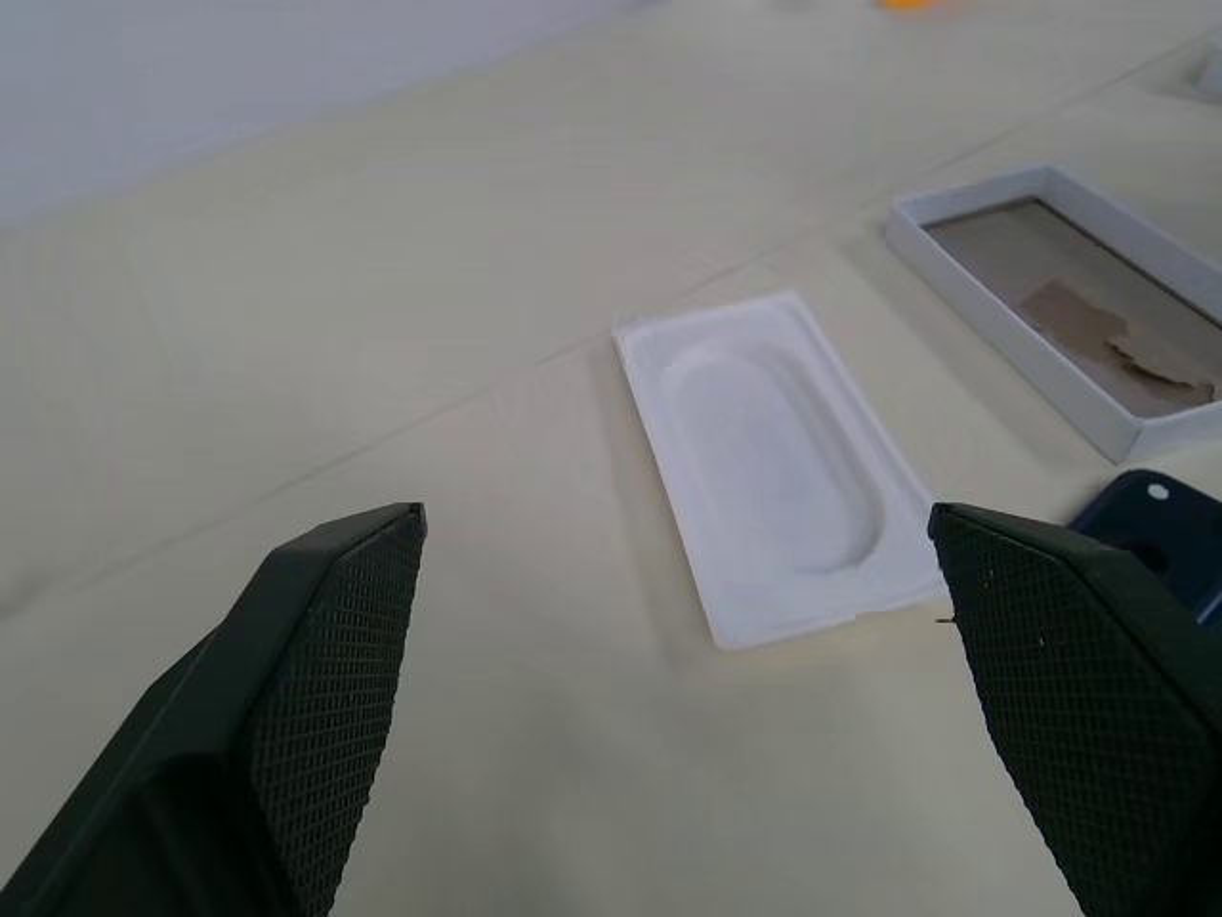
Operator: Which side of the image centre is crowded by the white box at (1127, 438), right or left?
Robot: right
Operator: Hit the white insert sideways toward the nearest side edge of the frame. Which way is that, left or right?
Robot: right
